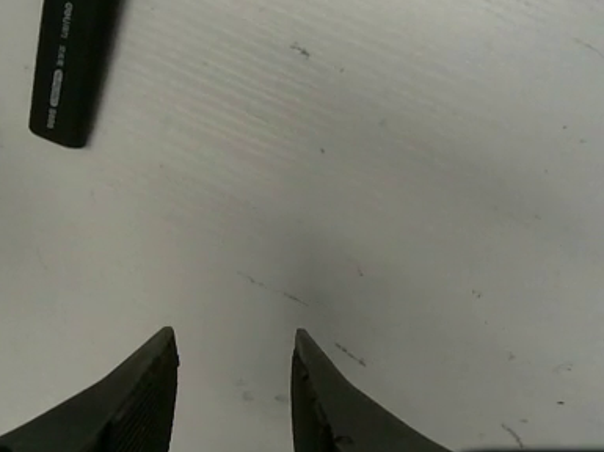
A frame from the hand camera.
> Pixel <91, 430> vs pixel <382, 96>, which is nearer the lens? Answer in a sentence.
Pixel <91, 430> is nearer the lens.
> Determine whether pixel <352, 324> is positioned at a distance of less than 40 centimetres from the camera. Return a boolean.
True
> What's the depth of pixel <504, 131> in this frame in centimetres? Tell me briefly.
Around 23 centimetres.
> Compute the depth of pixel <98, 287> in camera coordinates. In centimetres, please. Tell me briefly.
27 centimetres.
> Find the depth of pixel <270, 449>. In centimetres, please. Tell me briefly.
29 centimetres or so.
